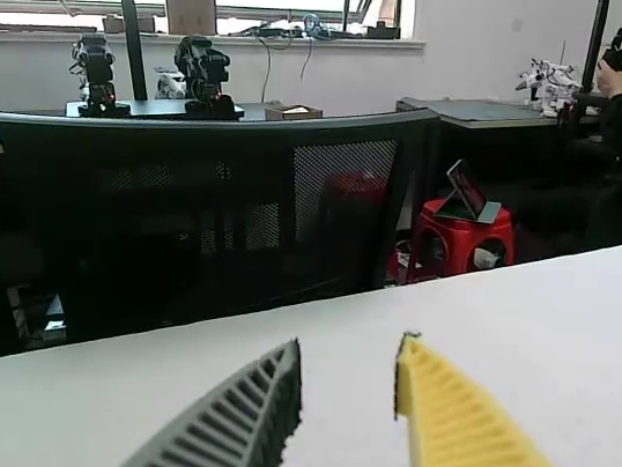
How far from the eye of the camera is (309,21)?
2.097 metres

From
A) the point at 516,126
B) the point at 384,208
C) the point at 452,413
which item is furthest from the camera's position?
the point at 516,126

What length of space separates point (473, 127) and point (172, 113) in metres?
1.258

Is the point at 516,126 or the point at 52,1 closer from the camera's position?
the point at 52,1

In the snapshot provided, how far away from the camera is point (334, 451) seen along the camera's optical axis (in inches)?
13.95

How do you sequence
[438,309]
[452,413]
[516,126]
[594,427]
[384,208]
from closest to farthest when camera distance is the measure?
[452,413], [594,427], [438,309], [384,208], [516,126]

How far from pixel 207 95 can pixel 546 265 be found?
81.6 cm

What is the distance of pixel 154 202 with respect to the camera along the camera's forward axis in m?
0.576

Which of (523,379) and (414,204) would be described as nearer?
(523,379)

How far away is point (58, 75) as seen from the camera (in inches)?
69.41

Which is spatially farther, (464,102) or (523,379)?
(464,102)

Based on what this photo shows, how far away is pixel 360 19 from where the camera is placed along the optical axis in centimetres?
219.0

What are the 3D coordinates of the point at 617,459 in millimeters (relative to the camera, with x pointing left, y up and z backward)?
(-208, -154, -342)

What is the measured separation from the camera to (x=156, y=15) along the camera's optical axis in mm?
1901

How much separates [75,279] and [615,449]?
1.897 ft

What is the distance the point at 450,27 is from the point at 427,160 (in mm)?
604

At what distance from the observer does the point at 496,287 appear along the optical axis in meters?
0.582

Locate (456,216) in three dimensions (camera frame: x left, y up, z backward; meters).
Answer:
(-0.509, 0.059, -1.810)

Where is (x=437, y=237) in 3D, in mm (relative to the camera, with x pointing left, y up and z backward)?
(-463, -15, -1886)

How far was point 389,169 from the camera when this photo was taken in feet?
2.136

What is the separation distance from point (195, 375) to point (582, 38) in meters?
2.813

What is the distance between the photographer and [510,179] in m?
2.271

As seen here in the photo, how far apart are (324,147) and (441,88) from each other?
2.006 m
